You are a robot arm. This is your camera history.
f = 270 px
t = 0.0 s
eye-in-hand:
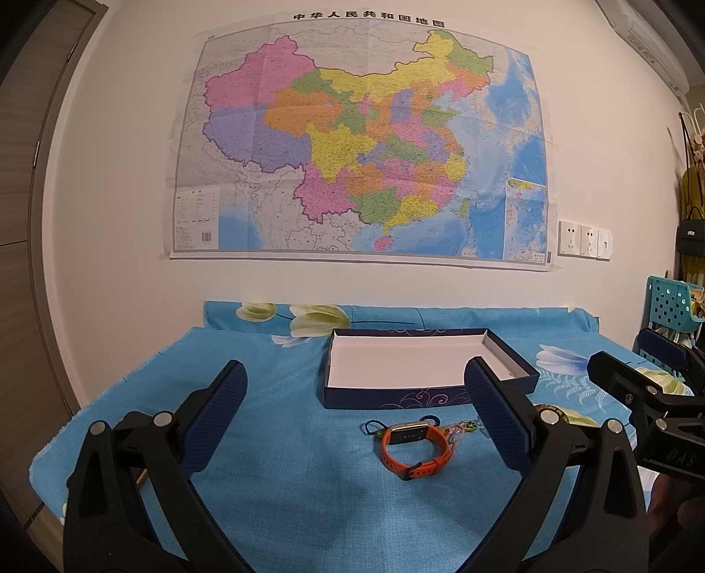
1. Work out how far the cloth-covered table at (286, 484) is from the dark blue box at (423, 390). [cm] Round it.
Approximately 19 cm.
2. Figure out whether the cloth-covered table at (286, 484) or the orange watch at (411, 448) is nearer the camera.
I'd say the cloth-covered table.
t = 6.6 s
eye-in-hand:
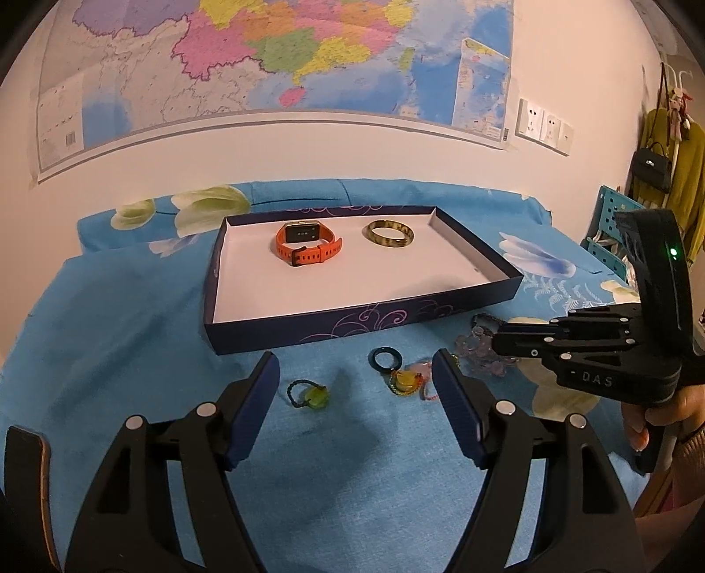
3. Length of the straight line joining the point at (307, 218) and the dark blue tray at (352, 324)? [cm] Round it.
roughly 18 cm
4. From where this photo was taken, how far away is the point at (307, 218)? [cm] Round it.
Close to 33 cm.
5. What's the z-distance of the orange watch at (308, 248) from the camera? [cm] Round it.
27 cm, roughly.
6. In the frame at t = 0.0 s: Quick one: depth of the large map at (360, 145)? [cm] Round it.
It's 50 cm away.
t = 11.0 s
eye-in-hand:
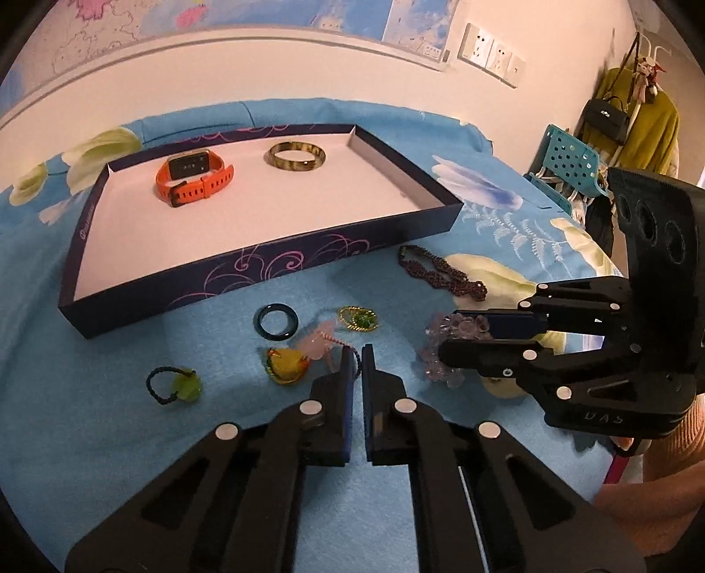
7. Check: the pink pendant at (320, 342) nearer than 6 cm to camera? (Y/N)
N
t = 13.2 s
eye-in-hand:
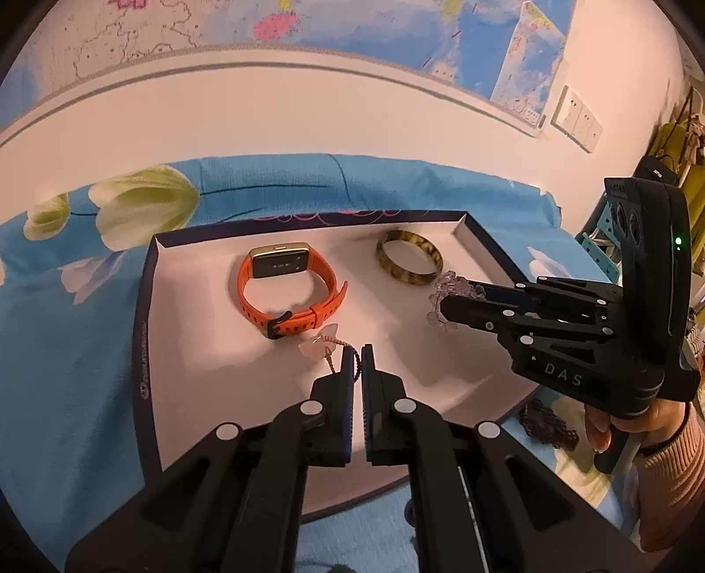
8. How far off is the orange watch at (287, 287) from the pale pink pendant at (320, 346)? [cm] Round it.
About 5 cm.
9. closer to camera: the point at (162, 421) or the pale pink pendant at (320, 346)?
Closer: the point at (162, 421)
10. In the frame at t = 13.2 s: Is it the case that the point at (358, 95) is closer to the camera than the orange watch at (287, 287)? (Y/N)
N
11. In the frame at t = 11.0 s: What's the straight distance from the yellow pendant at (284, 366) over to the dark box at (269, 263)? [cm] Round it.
Best guess: 6 cm.
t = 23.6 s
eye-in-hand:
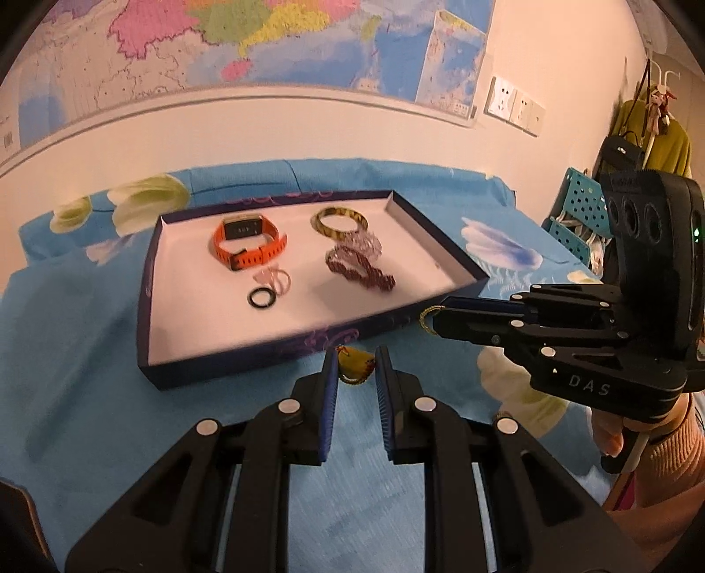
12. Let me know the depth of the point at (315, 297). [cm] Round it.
It's roughly 23 cm from the lens.
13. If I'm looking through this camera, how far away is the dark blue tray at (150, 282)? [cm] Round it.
The dark blue tray at (150, 282) sits about 17 cm away.
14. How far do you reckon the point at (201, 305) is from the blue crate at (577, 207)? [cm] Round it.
111 cm or so.
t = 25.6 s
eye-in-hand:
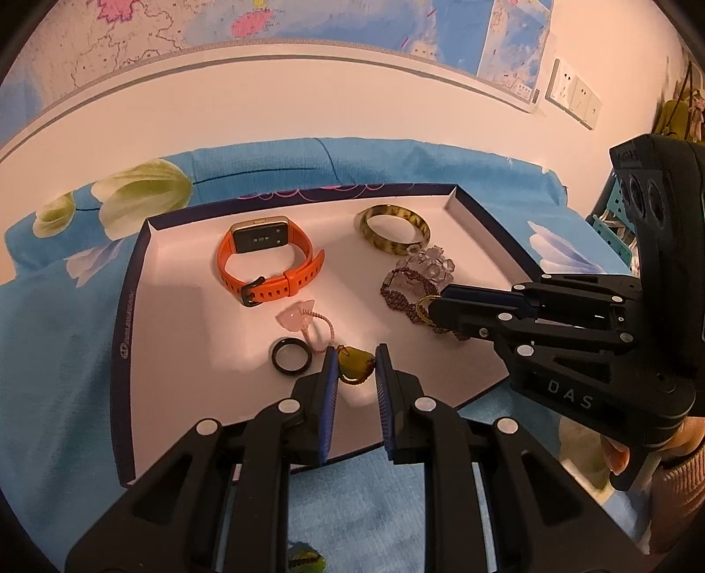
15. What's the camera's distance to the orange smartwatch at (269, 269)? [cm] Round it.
18 cm, roughly.
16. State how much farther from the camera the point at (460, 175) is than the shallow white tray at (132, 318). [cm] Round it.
The point at (460, 175) sits 22 cm further back.
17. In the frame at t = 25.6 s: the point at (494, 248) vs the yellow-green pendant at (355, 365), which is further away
That would be the point at (494, 248).
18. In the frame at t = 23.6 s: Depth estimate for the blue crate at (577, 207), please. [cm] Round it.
Roughly 71 cm from the viewpoint.
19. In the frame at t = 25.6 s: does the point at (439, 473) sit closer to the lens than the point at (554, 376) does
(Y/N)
Y
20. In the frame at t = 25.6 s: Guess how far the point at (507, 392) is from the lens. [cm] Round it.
Somewhere near 15 cm.
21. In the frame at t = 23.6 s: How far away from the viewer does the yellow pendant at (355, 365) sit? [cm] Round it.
It's 12 cm away.
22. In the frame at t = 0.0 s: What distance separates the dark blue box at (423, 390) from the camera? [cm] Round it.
Somewhere near 29 cm.
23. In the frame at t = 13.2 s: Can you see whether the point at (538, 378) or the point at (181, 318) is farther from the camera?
The point at (181, 318) is farther.
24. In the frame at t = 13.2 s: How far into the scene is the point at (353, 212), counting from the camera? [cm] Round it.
22 cm or so.
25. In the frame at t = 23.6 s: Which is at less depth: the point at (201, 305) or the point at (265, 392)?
The point at (265, 392), it seems.
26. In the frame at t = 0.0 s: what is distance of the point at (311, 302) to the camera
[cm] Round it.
Close to 57 cm.
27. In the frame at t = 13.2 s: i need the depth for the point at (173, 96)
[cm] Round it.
Approximately 15 cm.
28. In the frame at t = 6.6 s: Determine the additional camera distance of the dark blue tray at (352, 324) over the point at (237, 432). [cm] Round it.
My estimate is 13 cm.
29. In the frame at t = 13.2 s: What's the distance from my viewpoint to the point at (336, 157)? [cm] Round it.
I'd estimate 26 cm.
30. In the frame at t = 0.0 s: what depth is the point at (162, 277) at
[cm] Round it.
It's 56 cm away.
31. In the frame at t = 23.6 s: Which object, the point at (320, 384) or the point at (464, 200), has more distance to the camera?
That's the point at (464, 200).
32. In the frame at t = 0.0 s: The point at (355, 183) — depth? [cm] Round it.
Close to 52 cm.
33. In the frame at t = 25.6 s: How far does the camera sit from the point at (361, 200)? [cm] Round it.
I'd estimate 23 cm.
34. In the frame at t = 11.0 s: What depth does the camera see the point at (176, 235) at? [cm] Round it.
It's roughly 16 cm from the lens.
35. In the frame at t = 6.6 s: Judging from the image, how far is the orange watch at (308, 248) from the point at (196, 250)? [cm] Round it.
About 14 cm, straight-line.
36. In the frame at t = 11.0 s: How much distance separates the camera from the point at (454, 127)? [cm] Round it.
Maybe 47 cm.
